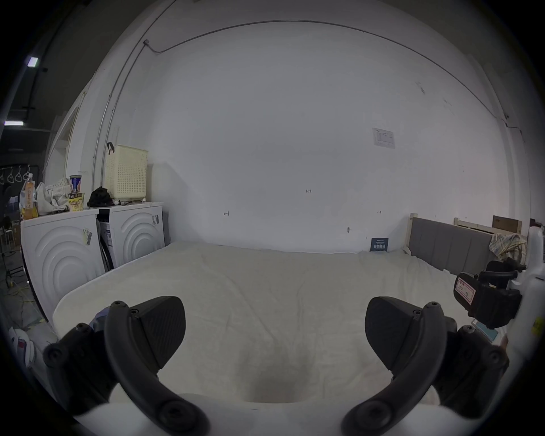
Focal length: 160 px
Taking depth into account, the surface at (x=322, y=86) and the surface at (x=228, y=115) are 86.4 centimetres apart.
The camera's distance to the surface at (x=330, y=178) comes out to 116.4 centimetres.
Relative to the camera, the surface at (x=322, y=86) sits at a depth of 106.6 centimetres.
